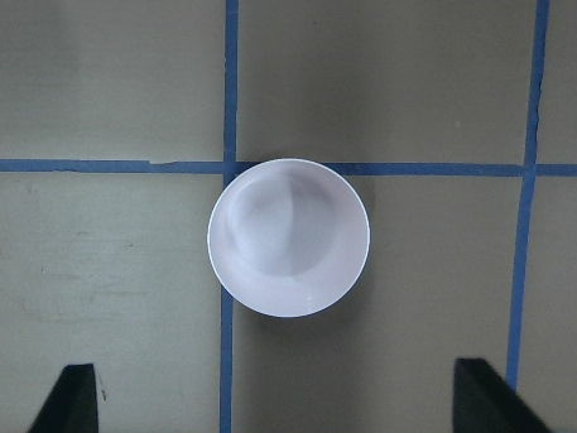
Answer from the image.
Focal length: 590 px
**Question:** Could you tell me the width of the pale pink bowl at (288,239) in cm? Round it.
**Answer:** 12

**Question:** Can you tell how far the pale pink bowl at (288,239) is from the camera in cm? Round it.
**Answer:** 47

